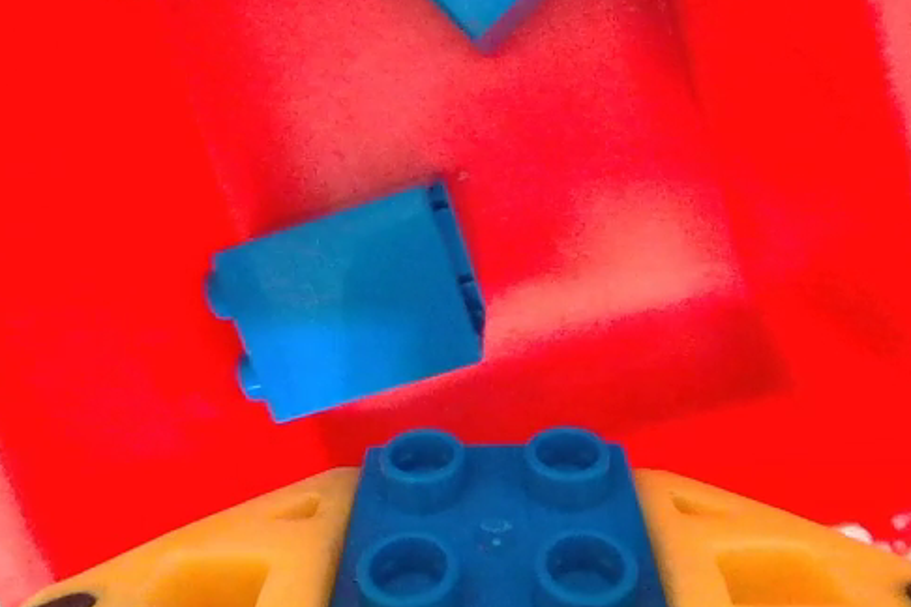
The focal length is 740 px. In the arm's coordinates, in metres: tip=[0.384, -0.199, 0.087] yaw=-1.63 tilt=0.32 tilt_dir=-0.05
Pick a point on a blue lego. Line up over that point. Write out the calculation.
Blue lego: at (495, 566)
Going straight down, the gripper lands at: (498, 365)
Gap right in the image ≈ 0.000 m
Gap up in the image ≈ 0.010 m, after correcting for the viewing angle (in raw pixels, the point is below the landing spot)
Image right, in the arm's axes = (cos(yaw), sin(yaw)) = (cos(-1.63), sin(-1.63)) = (-0.059, -0.998)
Image up, in the arm's axes = (-sin(yaw), cos(yaw)) = (0.998, -0.059)
Move = gap right × image right + gap up × image up = 0.000 × (-0.059, -0.998) + 0.010 × (0.998, -0.059) = (0.010, -0.001) m
Goal = tip + move = (0.384, -0.199) + (0.010, -0.001) = (0.394, -0.200) m
Distance to move = √(0.010² + (-0.001)²) = 0.010 m
Lined up to begin with (within 0.02 m)? 0.010 < 0.02, so yes
